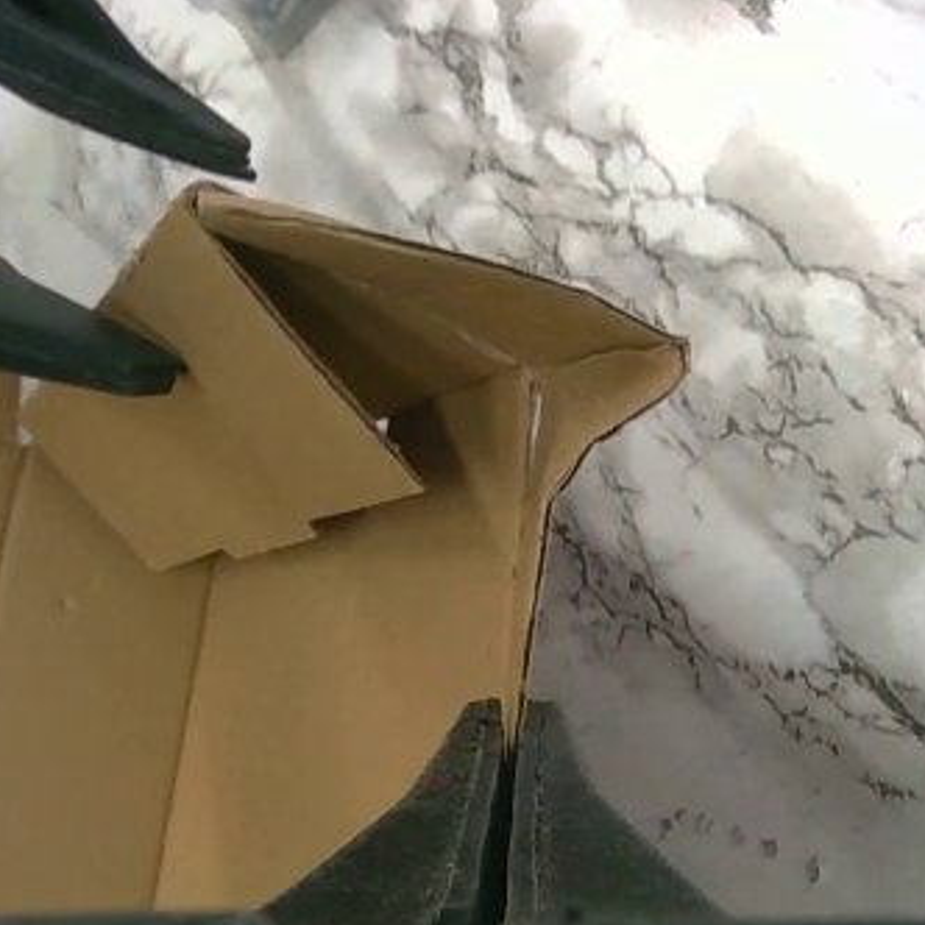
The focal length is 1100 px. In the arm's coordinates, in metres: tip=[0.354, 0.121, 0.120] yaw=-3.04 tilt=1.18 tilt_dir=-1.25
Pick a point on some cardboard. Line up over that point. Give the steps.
Cardboard: pixel (126, 661)
Where the gripper would land: (774, 781)
Offset right in the picture ≈ -0.152 m
Offset up in the picture ≈ 0.034 m
Picture right, in the arm's axes = (cos(yaw), sin(yaw)) = (cos(-3.04), sin(-3.04)) = (-0.995, -0.101)
Picture up, in the arm's axes = (-sin(yaw), cos(yaw)) = (0.101, -0.995)
Move = offset right * picture right + offset up * picture up = -0.152 * (-0.995, -0.101) + 0.034 * (0.101, -0.995) = (0.155, -0.018) m
New position = tip + move = (0.354, 0.121) + (0.155, -0.018) = (0.509, 0.103) m
Distance to move = sqrt(0.155^2 + (-0.018)^2) = 0.156 m
Lined up before the move (within 0.02 m)? 0.156 >= 0.02, so no
